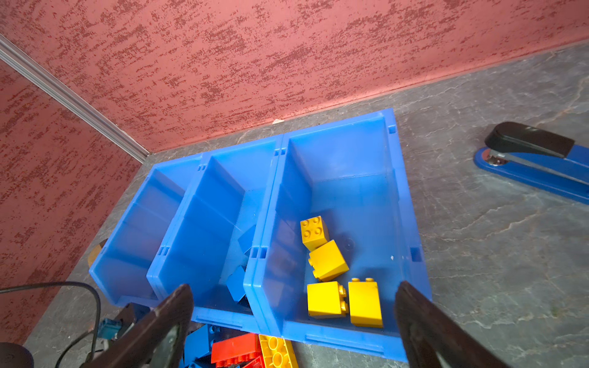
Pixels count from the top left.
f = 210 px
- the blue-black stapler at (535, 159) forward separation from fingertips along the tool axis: 16.0 centimeters
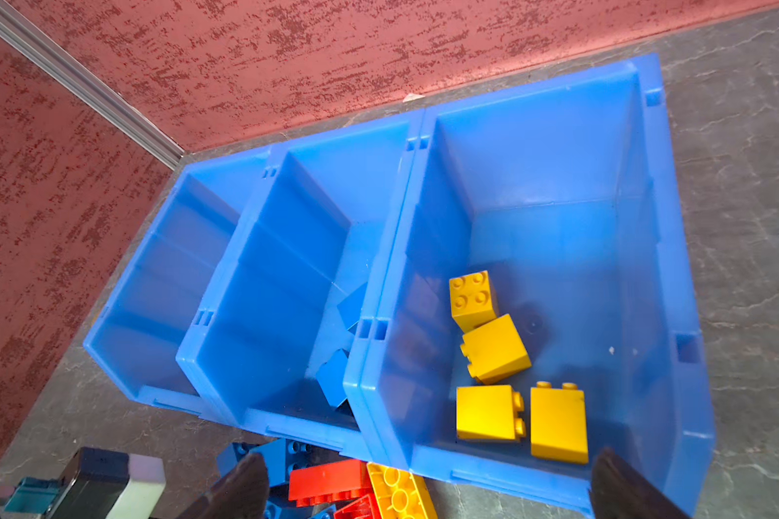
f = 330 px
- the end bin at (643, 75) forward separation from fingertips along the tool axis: 16.7 centimeters
